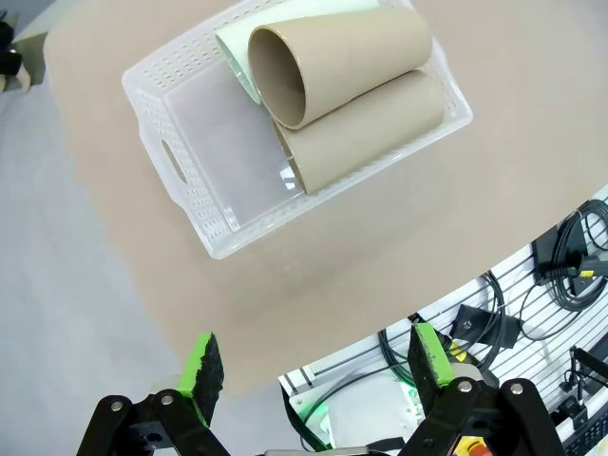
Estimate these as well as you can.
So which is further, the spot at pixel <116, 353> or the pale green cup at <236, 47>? spot at pixel <116, 353>
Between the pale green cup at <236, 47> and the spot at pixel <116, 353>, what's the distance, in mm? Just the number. 1466
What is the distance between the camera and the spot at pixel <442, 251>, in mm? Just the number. 386
